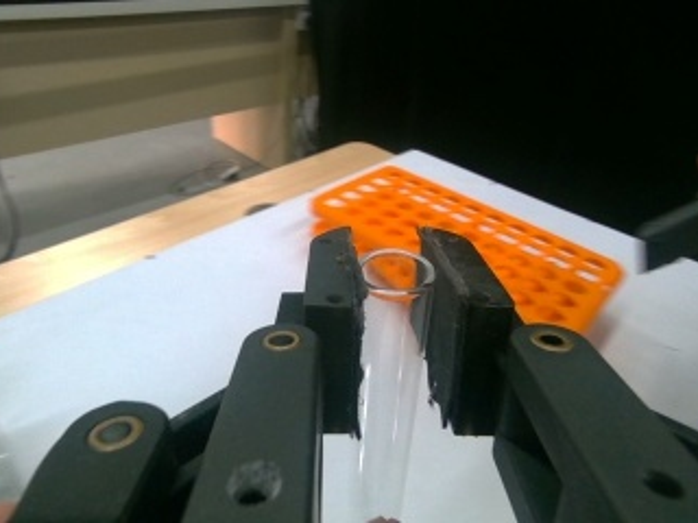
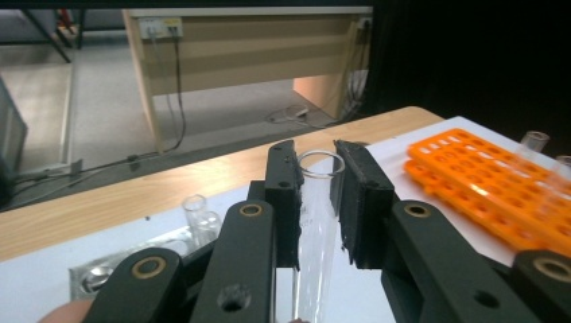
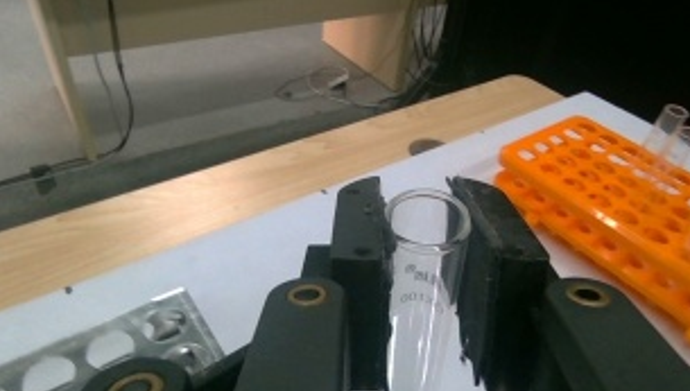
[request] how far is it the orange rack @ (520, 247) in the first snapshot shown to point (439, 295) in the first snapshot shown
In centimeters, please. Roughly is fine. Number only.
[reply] 32
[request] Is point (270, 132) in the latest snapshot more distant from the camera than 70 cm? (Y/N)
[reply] Y
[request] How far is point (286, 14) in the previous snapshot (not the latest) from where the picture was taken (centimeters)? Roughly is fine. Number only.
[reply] 148
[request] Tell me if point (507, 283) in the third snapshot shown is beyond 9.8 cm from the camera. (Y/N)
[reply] N
